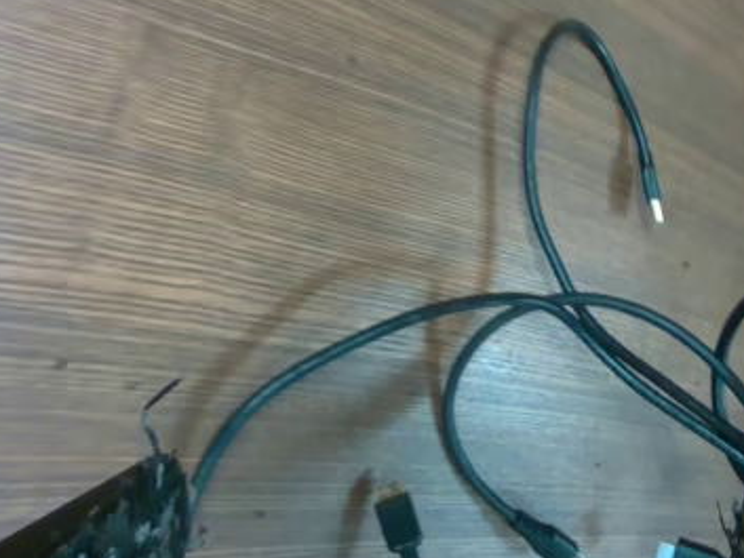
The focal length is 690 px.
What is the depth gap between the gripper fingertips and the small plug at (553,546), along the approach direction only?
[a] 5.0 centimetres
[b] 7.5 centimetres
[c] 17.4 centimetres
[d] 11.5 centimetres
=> c
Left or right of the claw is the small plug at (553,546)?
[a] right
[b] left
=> a
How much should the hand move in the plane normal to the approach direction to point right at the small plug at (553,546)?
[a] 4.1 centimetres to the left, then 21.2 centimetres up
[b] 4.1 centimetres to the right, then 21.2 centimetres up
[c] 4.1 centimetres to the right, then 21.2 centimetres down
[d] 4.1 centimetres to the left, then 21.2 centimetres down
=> c
